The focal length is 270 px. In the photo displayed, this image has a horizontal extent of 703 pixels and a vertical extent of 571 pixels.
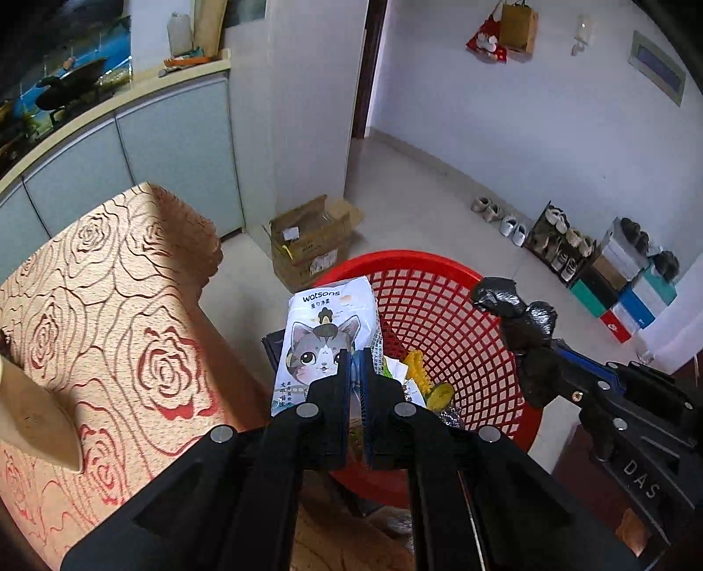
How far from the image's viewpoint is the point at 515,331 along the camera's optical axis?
0.12 metres

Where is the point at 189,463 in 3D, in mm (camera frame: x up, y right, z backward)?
(-45, -43, -51)

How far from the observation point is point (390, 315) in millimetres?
286

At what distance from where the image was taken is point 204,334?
18.1 cm

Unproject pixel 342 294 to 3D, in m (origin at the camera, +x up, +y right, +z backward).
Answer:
(-0.001, -0.004, -0.143)

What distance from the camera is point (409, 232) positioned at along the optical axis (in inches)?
51.04

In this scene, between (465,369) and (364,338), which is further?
(465,369)

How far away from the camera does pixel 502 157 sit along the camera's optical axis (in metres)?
1.36

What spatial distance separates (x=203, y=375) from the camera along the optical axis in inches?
5.66

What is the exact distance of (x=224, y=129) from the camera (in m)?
0.73

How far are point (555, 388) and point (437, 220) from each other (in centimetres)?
142.3

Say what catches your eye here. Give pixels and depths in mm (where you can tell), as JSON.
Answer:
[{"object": "grey cat", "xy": [323, 341], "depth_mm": 132}, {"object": "rose-patterned orange cloth", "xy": [110, 308]}]

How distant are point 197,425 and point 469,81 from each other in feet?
6.37

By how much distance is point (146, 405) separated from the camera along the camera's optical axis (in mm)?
124

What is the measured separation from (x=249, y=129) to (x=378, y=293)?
0.75 metres

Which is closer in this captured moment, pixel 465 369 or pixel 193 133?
pixel 465 369

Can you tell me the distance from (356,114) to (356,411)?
2230mm

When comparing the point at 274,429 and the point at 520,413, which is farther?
the point at 520,413
